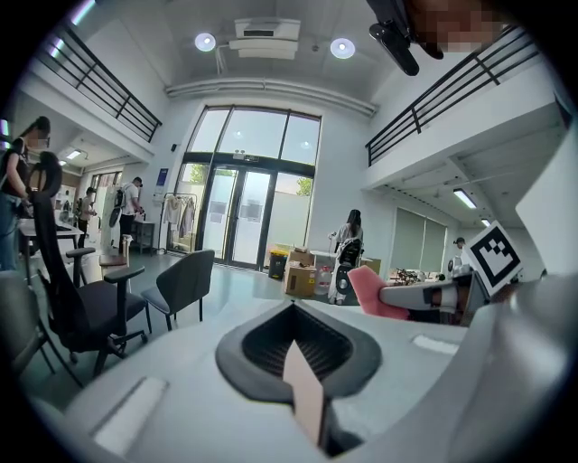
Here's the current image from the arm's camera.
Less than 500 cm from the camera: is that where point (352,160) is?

Yes.

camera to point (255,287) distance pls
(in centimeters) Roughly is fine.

About 220 cm from the camera.

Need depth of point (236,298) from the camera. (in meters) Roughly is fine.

The depth is 1.72 m.

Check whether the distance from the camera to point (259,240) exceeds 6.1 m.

No.

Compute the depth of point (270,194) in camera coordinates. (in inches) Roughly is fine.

That's 118 in.

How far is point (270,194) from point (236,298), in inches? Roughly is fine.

Approximately 87 in.

